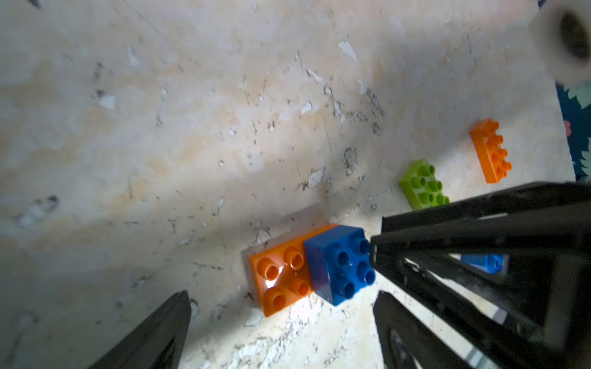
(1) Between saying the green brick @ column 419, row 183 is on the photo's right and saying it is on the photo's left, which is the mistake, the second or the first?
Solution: the second
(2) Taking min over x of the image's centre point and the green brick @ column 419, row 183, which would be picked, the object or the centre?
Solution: the centre
